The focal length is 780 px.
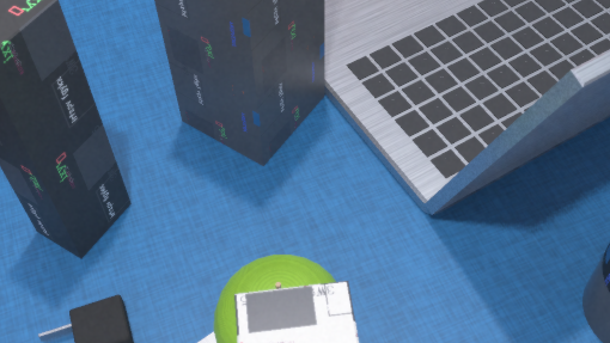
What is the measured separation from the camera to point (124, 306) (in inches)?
17.47

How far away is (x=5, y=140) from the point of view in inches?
15.14

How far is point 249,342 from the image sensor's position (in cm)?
24.7

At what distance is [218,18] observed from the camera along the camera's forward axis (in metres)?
0.41

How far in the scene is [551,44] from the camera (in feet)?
1.78

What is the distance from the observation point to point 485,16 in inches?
21.99

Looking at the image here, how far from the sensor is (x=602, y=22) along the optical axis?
0.55m

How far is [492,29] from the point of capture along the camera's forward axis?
1.807 ft

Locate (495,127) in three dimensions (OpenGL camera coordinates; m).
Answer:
(0.122, 0.028, -0.500)

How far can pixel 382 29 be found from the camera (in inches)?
21.82
